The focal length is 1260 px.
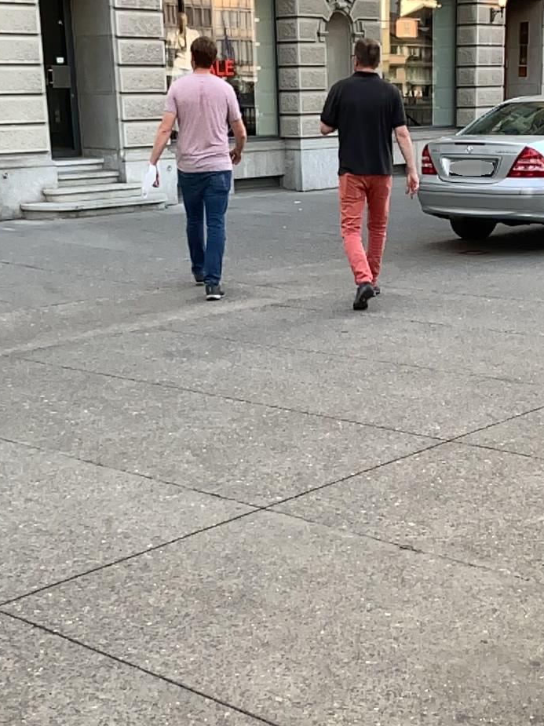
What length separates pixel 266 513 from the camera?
176 inches

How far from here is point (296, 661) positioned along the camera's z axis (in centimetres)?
327

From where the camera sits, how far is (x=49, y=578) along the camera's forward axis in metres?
3.94

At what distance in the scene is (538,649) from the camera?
3.26m

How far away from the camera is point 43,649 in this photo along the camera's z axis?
342 cm

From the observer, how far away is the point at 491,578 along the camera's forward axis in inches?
148
